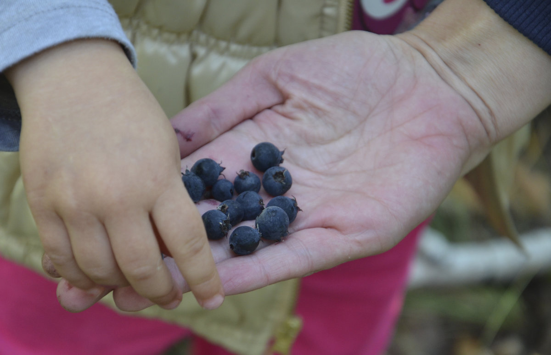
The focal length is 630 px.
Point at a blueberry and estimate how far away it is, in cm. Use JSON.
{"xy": [272, 223], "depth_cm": 24.6}
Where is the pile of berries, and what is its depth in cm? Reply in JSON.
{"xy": [244, 199], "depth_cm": 27.0}
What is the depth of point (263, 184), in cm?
27.9
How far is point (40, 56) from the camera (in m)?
0.204
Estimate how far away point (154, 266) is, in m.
0.199
